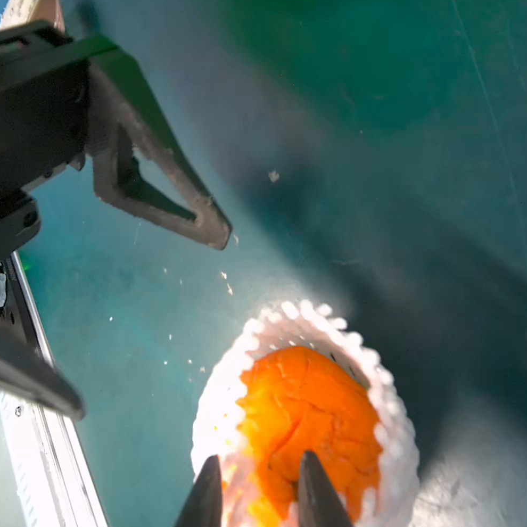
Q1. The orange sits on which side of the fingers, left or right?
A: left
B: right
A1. B

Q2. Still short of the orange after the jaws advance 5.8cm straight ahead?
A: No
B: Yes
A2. A

